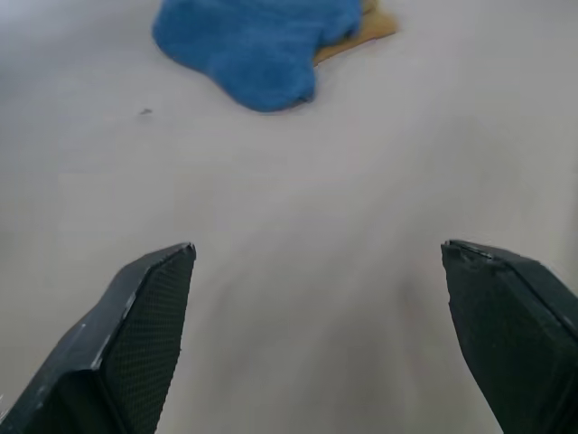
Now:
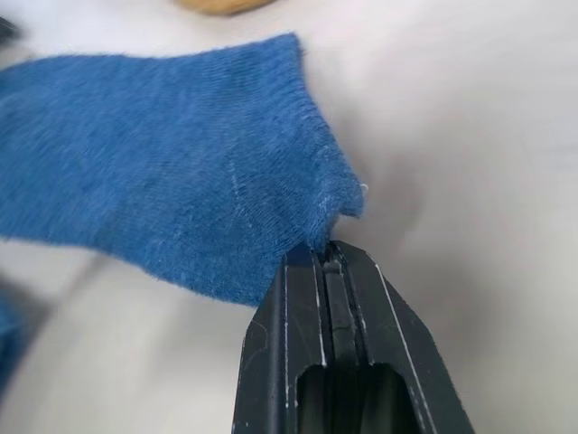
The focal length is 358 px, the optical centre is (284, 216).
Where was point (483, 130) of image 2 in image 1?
[388, 153]
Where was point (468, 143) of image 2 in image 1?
[379, 158]
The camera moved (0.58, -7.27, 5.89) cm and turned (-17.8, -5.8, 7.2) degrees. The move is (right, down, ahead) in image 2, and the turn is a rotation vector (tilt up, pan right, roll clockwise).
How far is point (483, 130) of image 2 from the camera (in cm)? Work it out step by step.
Same point in image 1: (388, 153)
Lens distortion: small
With the camera's turn undone = (388, 153) rotated by (17.8, 5.8, -7.2) degrees = (426, 5)
Disparity in y = 5 - 130 = -125 px
Pixels from centre = 5 - 216 = -211 px
Depth = (focal length * move down - pixels from centre * move ahead) / disparity = (358 * (-7.27) - (-211) * 5.89) / (-125) = (-2602.66 - (-1242.79)) / (-125) = -1359.87 / (-125) = 10.9 cm
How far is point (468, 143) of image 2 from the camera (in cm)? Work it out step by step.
Same point in image 1: (379, 158)
Lens distortion: small
With the camera's turn undone = (379, 158) rotated by (17.8, 5.8, -7.2) degrees = (416, 13)
Disparity in y = 13 - 143 = -130 px
Pixels from centre = 13 - 216 = -203 px
Depth = (focal length * move down - pixels from centre * move ahead) / disparity = (358 * (-7.27) - (-203) * 5.89) / (-130) = (-2602.66 - (-1195.67)) / (-130) = -1406.99 / (-130) = 10.8 cm
